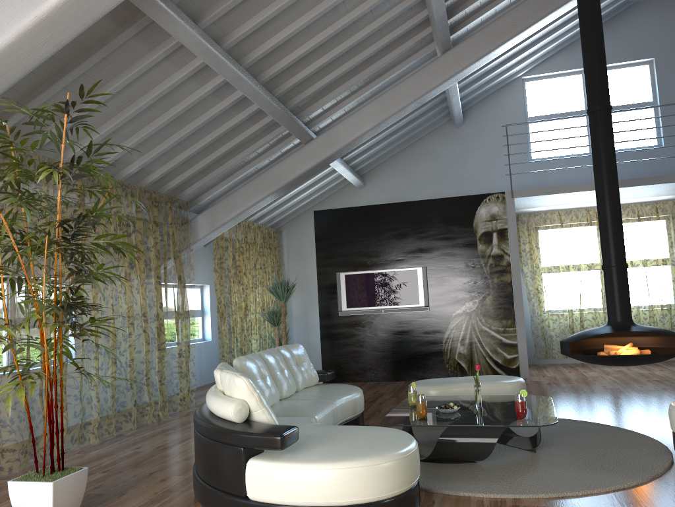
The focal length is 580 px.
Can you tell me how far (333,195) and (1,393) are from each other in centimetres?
799

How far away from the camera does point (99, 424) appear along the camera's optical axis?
8493mm

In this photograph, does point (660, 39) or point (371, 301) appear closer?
point (371, 301)

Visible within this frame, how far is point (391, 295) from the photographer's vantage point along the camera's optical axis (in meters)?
8.51

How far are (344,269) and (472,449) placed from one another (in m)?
5.02

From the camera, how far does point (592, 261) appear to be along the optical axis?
43.4 feet

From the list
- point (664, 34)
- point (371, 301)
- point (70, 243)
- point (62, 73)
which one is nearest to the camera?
point (70, 243)

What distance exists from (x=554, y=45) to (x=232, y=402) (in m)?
8.70

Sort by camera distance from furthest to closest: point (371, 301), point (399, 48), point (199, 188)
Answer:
point (371, 301)
point (199, 188)
point (399, 48)

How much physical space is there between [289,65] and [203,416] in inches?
147

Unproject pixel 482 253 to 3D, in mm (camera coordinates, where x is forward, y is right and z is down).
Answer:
(8279, 2059, -5)

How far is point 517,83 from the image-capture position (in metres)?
9.96

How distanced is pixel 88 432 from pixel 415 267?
5.15m

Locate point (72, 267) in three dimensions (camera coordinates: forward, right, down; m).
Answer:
(9.20, -4.17, 0.21)

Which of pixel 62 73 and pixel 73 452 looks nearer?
pixel 62 73

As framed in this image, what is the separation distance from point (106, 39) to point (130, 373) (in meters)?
8.99

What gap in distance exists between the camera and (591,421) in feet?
16.9

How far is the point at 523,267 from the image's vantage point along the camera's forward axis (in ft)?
47.8

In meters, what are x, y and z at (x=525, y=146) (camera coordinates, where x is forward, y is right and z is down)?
(9.85, 3.16, -1.79)

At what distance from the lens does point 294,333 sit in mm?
10640

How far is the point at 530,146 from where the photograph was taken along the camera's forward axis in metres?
9.94

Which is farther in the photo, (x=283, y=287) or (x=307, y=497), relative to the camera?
(x=283, y=287)

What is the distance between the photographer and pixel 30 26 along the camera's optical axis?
3189 millimetres
